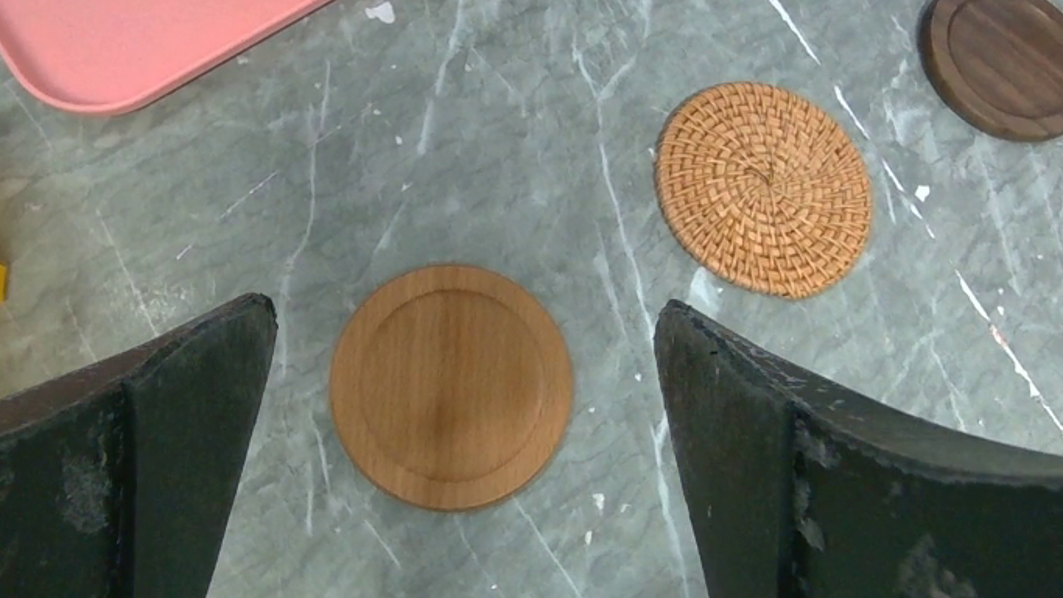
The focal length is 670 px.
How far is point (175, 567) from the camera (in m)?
0.104
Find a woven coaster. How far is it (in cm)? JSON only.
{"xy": [763, 189], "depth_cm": 29.0}
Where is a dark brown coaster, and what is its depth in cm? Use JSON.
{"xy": [1009, 59], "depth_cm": 32.8}
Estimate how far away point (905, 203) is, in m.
0.304
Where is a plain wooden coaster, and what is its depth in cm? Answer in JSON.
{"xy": [450, 385], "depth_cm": 25.0}
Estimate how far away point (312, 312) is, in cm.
25.8
